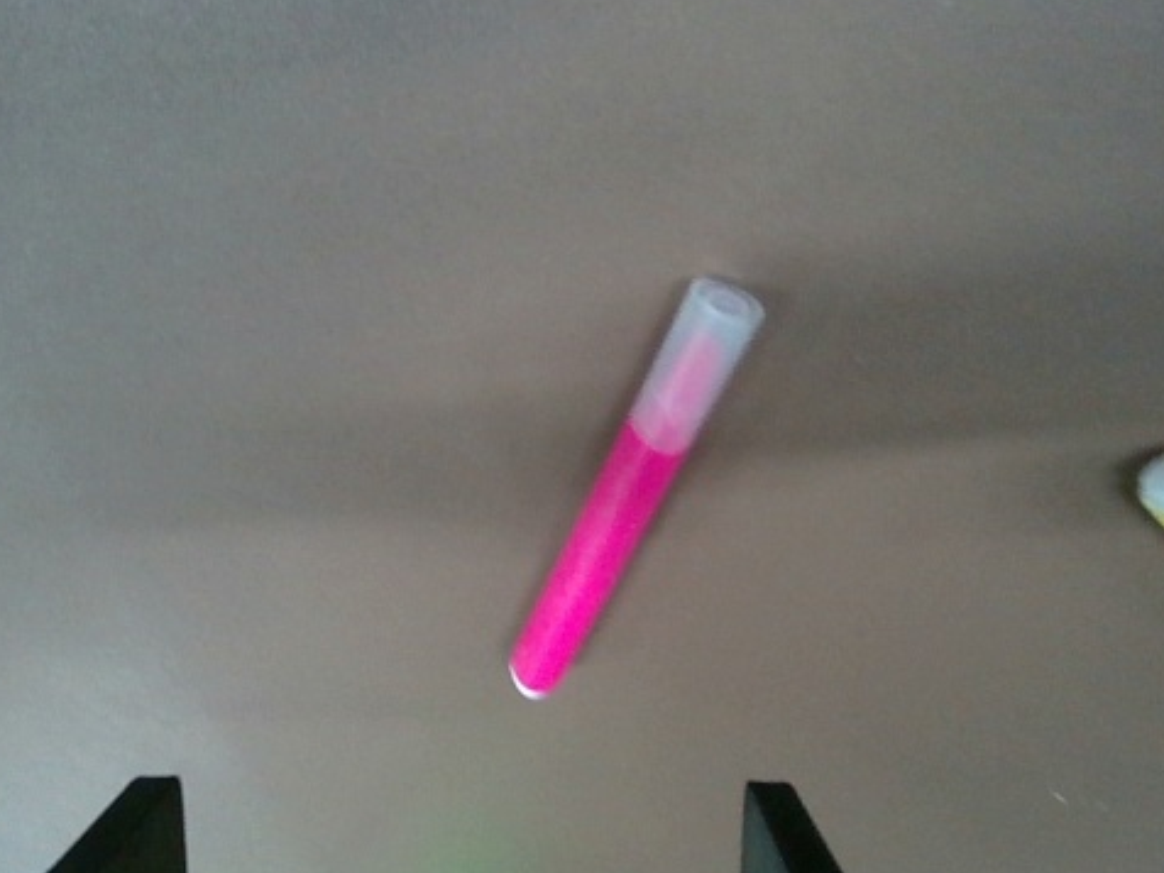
How far does the camera sit from the pink marker? (in inches) Return JSON. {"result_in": 8.6}
Not the length, the width: how wide is the pink marker? (in inches) Return JSON. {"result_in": 0.6}
